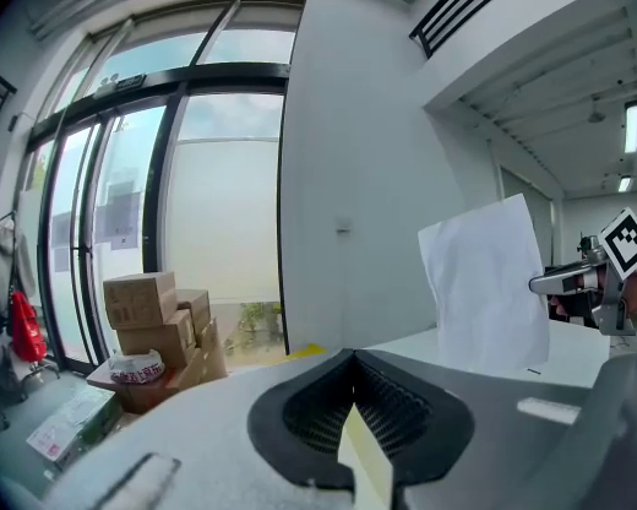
- ok so the point at (298, 129) and the point at (424, 189), which one is further away from the camera in this shot
- The point at (424, 189)
- Estimate depth: the point at (342, 167). Answer in m. Round it.
- Approx. 1.10 m
- depth from camera for the point at (410, 172)
Answer in m. Round it.
- Approx. 1.20 m
- Quick one: depth of the point at (325, 337)? Answer in m. Round it.
- Approx. 1.08 m
